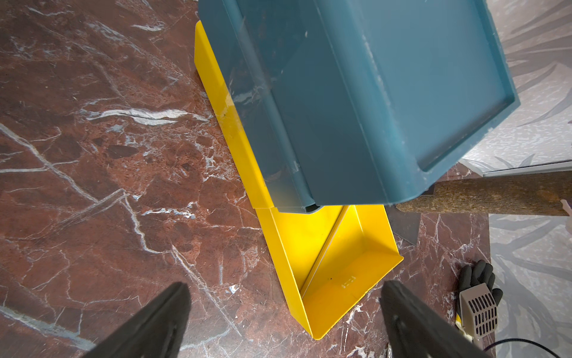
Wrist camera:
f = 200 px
> I need to know which is nearer the camera, the spot at pixel (439, 225) or the spot at pixel (331, 13).
Options: the spot at pixel (331, 13) | the spot at pixel (439, 225)
the spot at pixel (331, 13)
> I need to know which is nearer the camera, the spot at pixel (475, 286) or the spot at pixel (67, 304).
Options: the spot at pixel (67, 304) | the spot at pixel (475, 286)
the spot at pixel (67, 304)
> I need to know which is nearer the camera, the spot at pixel (468, 346) or the spot at pixel (73, 26).
Options: the spot at pixel (73, 26) | the spot at pixel (468, 346)
the spot at pixel (468, 346)
> What's the distance to the spot at pixel (424, 205) from the camera position?
Options: 367mm | 752mm
367mm
